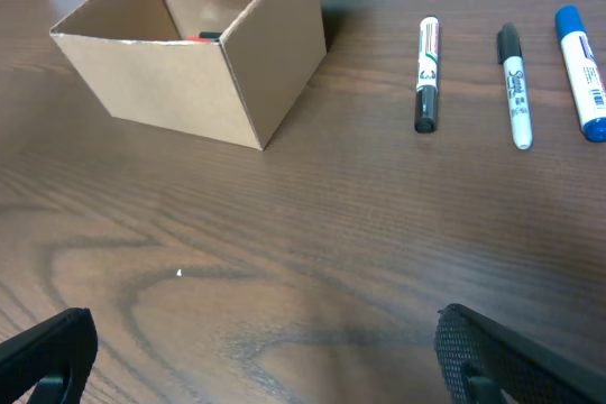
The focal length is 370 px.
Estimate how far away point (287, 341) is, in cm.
20.4
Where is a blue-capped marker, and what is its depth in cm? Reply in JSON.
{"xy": [597, 119], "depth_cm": 21.7}
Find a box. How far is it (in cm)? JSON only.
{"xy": [213, 89], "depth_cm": 26.0}
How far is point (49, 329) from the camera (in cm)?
7.8
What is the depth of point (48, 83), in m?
0.480
